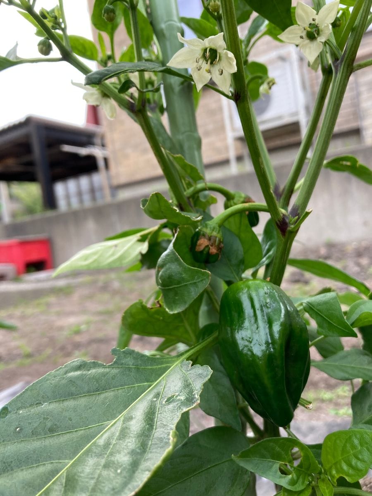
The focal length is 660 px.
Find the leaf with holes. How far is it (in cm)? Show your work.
Pixel: (280, 462)
Endpoints: (233, 456), (319, 470)
Size in the image = sqrt((319 - 233)^2 + (470 - 456)^2) = 87 px
Physical size: about 4.0 cm
Distance from the camera = focal length * physical size / size in the image = 660 * 4.0 / 87 = 30.3 cm
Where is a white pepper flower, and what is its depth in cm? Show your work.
Pixel: (206, 61)
Endpoints: (180, 49), (235, 72)
Size in the image = sqrt((235 - 180)^2 + (72 - 49)^2) = 60 px
Physical size: about 2.8 cm
Distance from the camera = focal length * physical size / size in the image = 660 * 2.8 / 60 = 30.8 cm
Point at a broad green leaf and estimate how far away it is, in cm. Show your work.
Pixel: (129, 69)
Endpoints: (85, 77), (187, 75)
Size in the image = sqrt((187 - 85)^2 + (77 - 75)^2) = 102 px
Physical size: about 4.5 cm
Distance from the camera = focal length * physical size / size in the image = 660 * 4.5 / 102 = 29.1 cm
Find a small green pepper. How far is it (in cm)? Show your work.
Pixel: (264, 347)
Endpoints: (247, 280), (283, 426)
Size in the image = sqrt((283 - 247)^2 + (426 - 280)^2) = 150 px
Physical size: about 7.1 cm
Distance from the camera = focal length * physical size / size in the image = 660 * 7.1 / 150 = 31.2 cm
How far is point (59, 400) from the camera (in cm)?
28.6
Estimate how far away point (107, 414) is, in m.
0.282
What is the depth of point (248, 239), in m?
0.362
